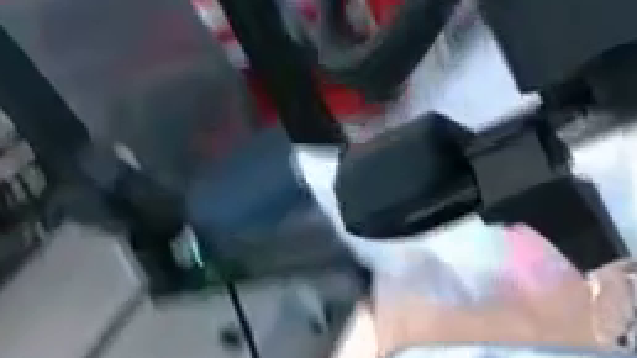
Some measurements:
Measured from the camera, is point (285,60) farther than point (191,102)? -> no
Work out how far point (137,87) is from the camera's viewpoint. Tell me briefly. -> The range from the camera to point (137,87) is 2262 mm.
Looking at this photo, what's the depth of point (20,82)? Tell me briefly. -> Point (20,82) appears at a camera distance of 807 mm.
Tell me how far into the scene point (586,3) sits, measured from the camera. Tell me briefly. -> The distance between the lens and point (586,3) is 211 mm.
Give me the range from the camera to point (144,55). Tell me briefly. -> The z-distance from the camera to point (144,55) is 2207 mm.
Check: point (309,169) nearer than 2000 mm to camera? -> yes
